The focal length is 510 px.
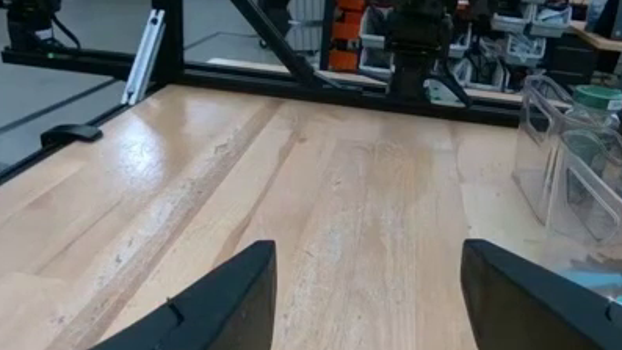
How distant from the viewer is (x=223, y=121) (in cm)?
64.9

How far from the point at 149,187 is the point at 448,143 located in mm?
370

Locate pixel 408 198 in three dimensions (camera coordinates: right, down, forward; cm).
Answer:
(9.5, 2.3, 49.4)

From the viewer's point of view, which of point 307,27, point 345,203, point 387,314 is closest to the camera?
point 387,314

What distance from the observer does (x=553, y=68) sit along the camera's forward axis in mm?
2298

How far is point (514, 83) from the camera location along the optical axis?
7.309 feet

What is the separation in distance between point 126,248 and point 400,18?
18.30 inches

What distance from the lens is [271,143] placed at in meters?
0.60

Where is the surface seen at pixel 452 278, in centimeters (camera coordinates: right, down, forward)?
(10.7, 7.9, 38.2)

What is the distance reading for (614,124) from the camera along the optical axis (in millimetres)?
479

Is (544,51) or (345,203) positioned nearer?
(345,203)

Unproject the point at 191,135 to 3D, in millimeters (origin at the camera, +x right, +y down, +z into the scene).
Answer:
(-140, -46, 598)

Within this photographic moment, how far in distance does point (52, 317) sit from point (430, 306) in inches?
9.68

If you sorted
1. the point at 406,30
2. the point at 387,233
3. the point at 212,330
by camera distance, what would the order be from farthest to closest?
1. the point at 406,30
2. the point at 387,233
3. the point at 212,330

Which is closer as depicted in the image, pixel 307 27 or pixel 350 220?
pixel 350 220

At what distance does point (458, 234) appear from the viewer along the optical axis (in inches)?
17.32

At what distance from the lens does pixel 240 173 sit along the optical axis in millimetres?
517

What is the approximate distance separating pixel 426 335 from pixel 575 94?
0.31m

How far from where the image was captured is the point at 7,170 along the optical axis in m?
0.48

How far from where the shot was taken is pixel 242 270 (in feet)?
0.29

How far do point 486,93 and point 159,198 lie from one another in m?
0.56

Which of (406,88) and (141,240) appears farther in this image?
(406,88)

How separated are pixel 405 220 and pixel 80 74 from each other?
0.63 meters
